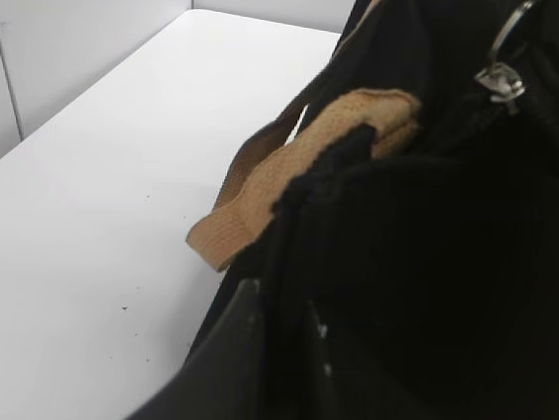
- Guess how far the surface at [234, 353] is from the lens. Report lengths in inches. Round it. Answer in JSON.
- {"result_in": 3}
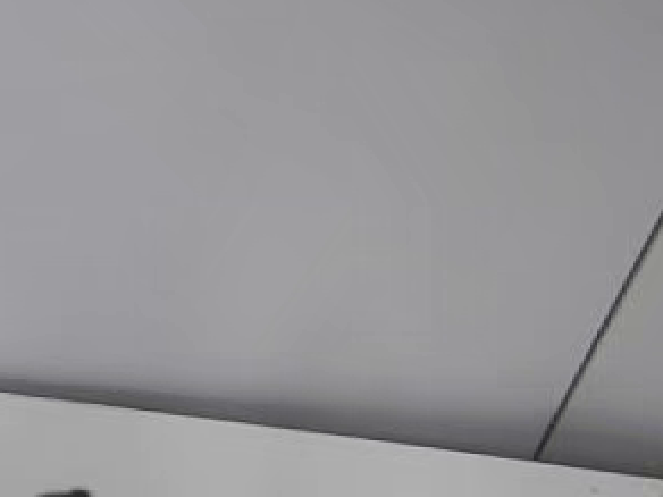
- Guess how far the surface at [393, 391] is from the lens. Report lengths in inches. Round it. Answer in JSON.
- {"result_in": 12}
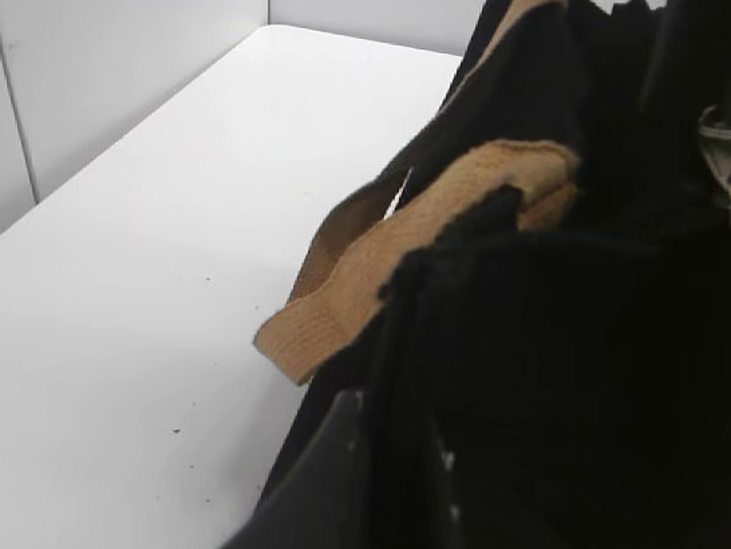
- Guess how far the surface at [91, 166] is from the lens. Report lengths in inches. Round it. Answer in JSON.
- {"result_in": 17}
